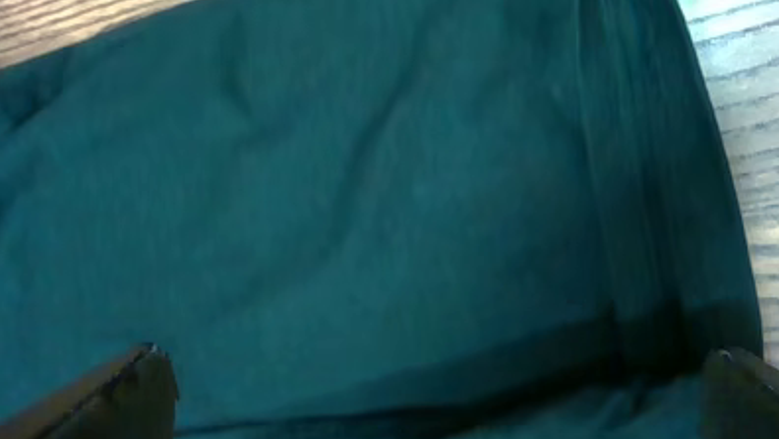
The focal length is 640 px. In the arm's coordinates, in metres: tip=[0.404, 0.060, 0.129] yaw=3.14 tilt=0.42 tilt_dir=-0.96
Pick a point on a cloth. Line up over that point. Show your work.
Cloth: at (359, 182)
Going straight down, the gripper lands at: (533, 215)
Offset right in the picture ≈ -0.067 m
Offset up in the picture ≈ 0.009 m
Picture right, in the arm's axes = (cos(yaw), sin(yaw)) = (cos(3.14), sin(3.14)) = (-1.000, 0.002)
Picture up, in the arm's axes = (-sin(yaw), cos(yaw)) = (-0.002, -1.000)
Move = offset right · picture right + offset up · picture up = -0.067 · (-1.000, 0.002) + 0.009 · (-0.002, -1.000) = (0.067, -0.009) m
Goal = tip + move = (0.404, 0.060) + (0.067, -0.009) = (0.471, 0.051) m
Length of the move = √(0.067² + (-0.009)²) = 0.068 m
Already lined up (within 0.02 m)? 0.068 ≥ 0.02, so no
